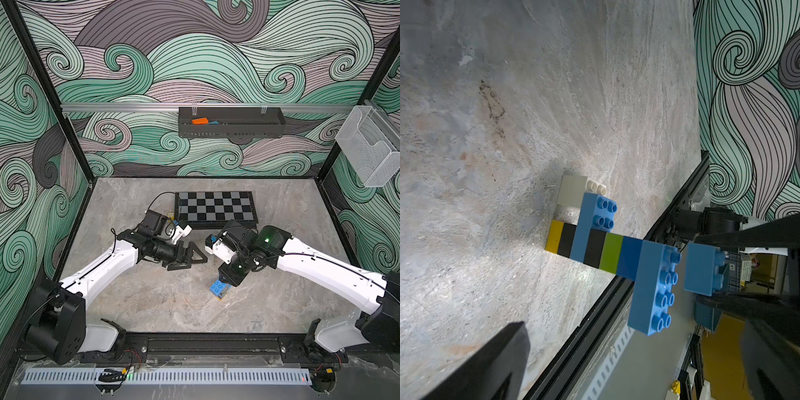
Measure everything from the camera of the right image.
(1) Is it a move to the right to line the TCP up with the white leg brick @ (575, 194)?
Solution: no
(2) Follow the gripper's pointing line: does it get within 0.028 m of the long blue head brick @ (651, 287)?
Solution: no
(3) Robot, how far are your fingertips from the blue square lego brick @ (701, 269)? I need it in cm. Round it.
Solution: 8 cm
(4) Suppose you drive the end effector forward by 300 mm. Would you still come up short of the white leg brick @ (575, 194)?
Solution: no
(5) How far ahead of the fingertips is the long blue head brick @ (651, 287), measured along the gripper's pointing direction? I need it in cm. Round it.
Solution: 6 cm
